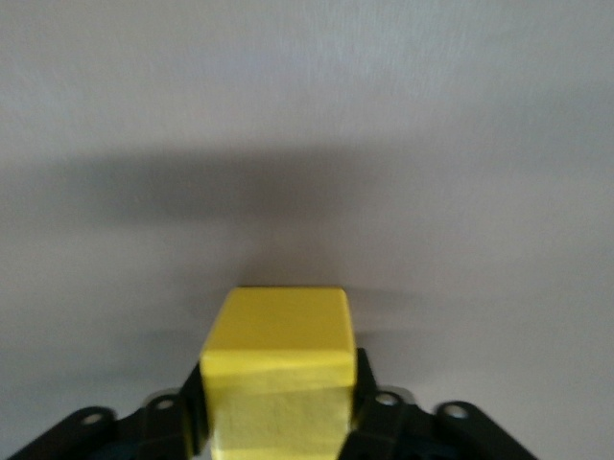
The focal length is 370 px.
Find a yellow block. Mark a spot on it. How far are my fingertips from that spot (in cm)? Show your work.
Where the fingertips would meet: at (285, 366), depth ≈ 16.4 cm
Yellow block: at (278, 356), depth ≈ 11.9 cm
Forward = object depth - fingertip depth = 11.9 - 16.4 = -4.5 cm
Right of the fingertips ≈ 0.1 cm
Down from the fingertips ≈ -1.9 cm
Total distance = sqrt(forward^2 + right^2 + down^2) = sqrt((-4.5)^2 + 0.1^2 + (-1.9)^2) = 4.9 cm
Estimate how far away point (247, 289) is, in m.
0.161
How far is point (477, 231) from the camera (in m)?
0.158
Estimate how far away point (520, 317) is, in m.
0.170
